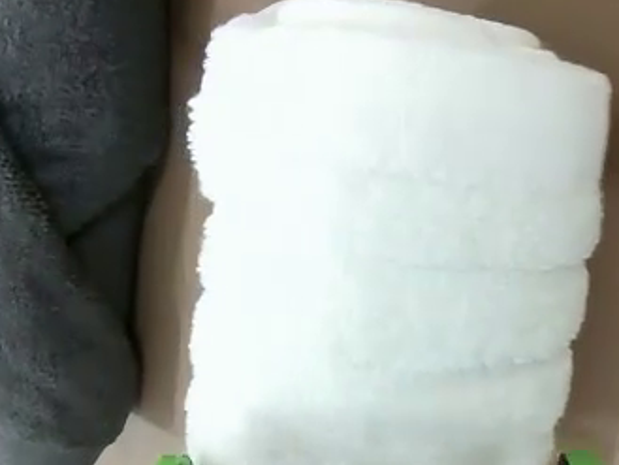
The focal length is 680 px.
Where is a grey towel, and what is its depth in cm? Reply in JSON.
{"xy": [59, 134], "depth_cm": 20.6}
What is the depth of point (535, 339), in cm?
12.1
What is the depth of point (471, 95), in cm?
10.3
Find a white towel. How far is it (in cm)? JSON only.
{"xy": [401, 157], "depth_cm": 10.5}
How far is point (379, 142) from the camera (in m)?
0.104
